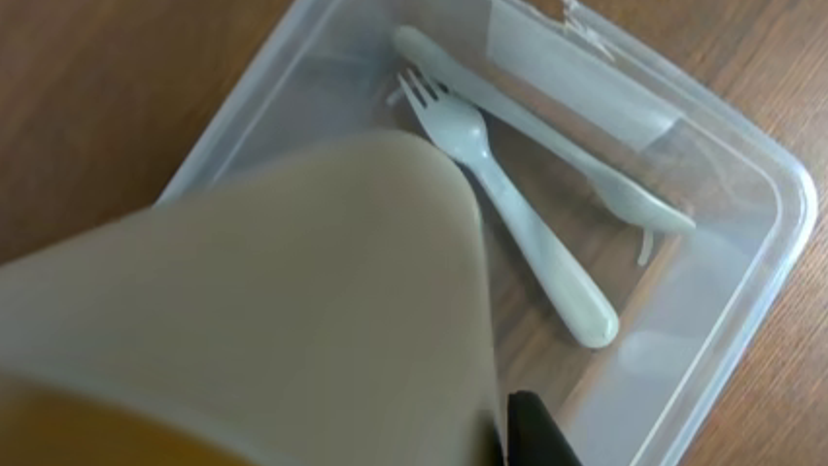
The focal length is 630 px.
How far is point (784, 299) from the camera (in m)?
0.303
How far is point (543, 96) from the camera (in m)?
0.303
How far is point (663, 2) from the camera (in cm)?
31.1
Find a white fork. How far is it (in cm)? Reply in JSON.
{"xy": [451, 123], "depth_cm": 29.7}
